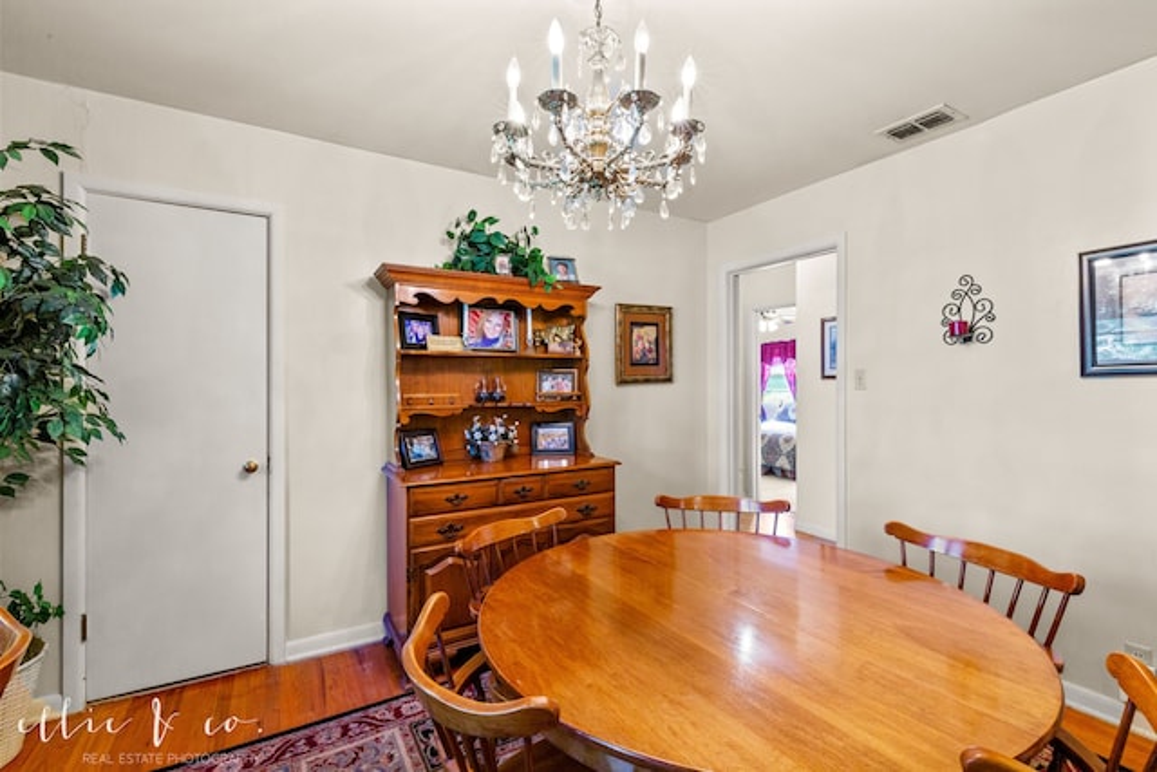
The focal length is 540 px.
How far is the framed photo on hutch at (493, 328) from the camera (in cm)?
295.5
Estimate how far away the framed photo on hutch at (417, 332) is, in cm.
274.8
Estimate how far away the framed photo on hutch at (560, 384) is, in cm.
321.7
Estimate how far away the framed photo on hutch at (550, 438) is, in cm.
315.4
